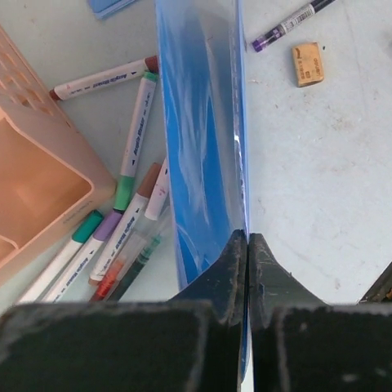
Determine the additional camera distance of the point at (163, 208) over the point at (181, 336). Reply in plain English. -> 28 cm behind.
Which sits closer to the camera, the point at (47, 108) or the point at (367, 70), in this frame? Reply in plain English. -> The point at (367, 70) sits closer.
Compute the depth of the point at (145, 35) in camera coordinates. Reply in plain English. -> Roughly 33 cm.
What's the depth of the point at (79, 64) in this frame? Reply in plain English. -> The point at (79, 64) sits about 34 cm away.
For this image, determine the depth of the point at (122, 313). Reply in plain English. -> 4 cm, roughly.
